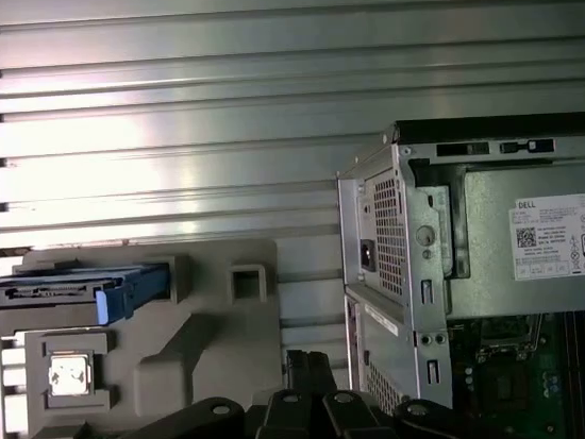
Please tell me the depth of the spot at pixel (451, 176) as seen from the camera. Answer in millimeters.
211 mm.
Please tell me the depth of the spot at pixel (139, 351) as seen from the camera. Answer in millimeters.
356 mm.
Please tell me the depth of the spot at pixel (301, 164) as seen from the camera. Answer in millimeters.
376 mm.
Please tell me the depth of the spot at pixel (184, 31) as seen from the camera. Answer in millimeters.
372 mm.
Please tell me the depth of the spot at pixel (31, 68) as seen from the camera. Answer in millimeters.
362 mm.
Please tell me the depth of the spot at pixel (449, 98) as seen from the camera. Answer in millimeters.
387 mm.
